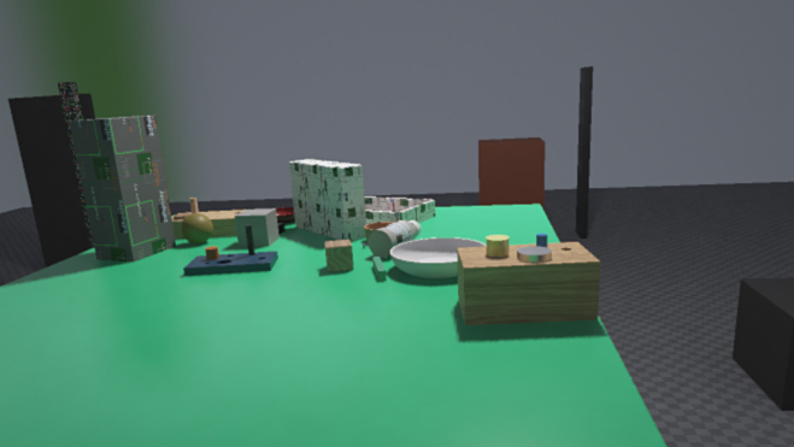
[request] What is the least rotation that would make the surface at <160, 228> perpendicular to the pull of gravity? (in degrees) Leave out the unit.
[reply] 90
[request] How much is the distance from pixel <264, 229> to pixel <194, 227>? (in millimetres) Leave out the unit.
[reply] 133
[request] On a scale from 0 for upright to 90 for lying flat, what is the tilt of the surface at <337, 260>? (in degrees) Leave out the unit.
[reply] 0
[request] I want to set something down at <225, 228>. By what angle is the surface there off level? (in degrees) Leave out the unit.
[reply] 90
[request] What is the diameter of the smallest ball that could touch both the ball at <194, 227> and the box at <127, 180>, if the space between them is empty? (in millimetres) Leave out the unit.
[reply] 12
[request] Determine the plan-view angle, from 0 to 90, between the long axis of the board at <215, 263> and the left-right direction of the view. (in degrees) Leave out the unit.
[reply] 2
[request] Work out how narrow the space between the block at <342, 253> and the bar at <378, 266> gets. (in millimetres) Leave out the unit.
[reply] 29
